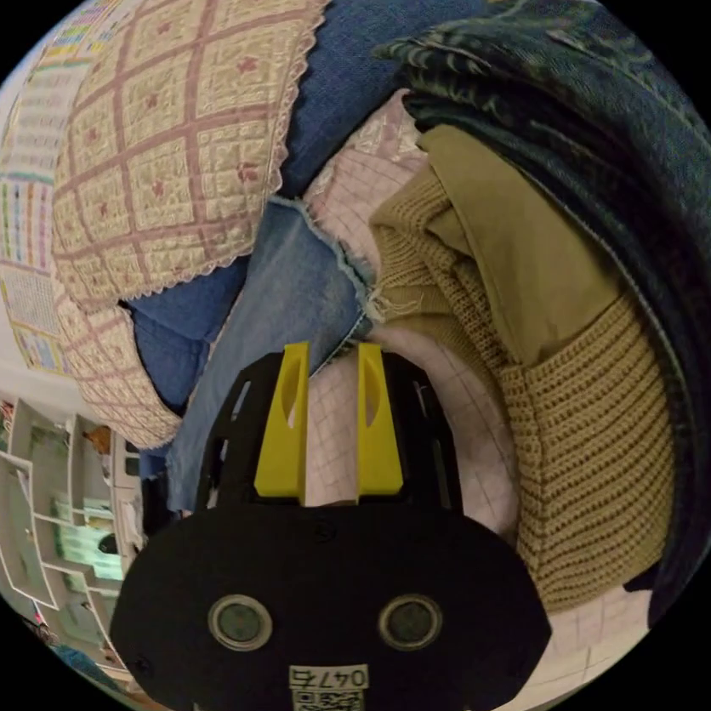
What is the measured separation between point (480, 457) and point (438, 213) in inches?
6.96

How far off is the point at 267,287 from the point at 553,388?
1.605 ft

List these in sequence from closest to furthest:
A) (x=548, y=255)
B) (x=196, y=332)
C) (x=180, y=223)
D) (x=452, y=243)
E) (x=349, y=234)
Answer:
(x=548, y=255) → (x=452, y=243) → (x=349, y=234) → (x=180, y=223) → (x=196, y=332)

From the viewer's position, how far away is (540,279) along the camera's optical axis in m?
0.091

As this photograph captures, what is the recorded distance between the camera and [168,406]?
883mm

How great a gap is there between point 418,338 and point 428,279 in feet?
0.174

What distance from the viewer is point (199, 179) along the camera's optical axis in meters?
0.311

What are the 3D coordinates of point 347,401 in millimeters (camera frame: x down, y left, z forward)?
(52, 9, 271)

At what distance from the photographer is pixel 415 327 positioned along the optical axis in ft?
0.669

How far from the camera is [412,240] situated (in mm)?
173

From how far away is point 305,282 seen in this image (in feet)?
1.165

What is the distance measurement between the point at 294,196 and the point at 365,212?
238 millimetres

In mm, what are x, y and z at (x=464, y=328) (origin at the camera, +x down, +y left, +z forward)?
(-19, -78, 161)

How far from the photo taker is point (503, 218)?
4.17 inches

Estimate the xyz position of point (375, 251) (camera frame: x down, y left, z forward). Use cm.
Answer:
(-11.8, -2.4, 25.6)

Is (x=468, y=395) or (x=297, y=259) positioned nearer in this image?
(x=468, y=395)

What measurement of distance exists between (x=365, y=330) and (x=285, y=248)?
29.9 cm

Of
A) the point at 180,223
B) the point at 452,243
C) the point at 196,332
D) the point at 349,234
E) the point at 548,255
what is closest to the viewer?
the point at 548,255

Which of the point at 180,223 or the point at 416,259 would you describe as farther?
the point at 180,223

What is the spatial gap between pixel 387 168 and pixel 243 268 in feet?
1.325

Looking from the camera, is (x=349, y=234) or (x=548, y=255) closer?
(x=548, y=255)

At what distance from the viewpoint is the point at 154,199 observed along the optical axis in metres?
0.320

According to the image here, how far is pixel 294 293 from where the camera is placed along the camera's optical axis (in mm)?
374
